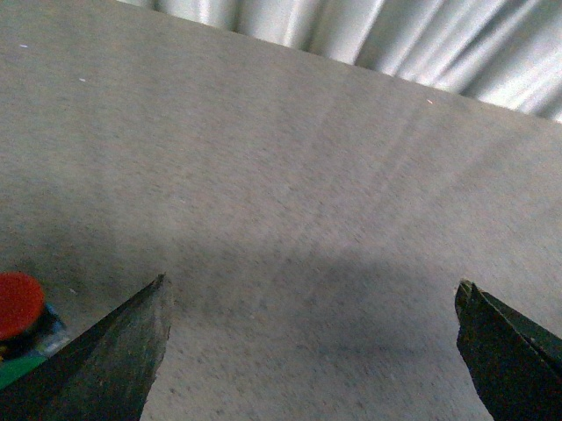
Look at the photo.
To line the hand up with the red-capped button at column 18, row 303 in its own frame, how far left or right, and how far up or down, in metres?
0.120 m left / 0.036 m down.
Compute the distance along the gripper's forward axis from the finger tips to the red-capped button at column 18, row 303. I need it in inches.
1.3 in.
